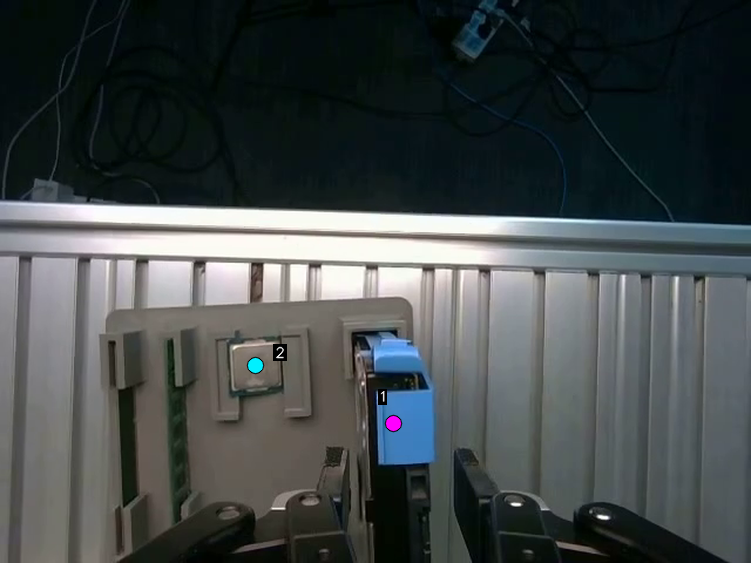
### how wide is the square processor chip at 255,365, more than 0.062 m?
No

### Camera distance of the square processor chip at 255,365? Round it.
0.30 m

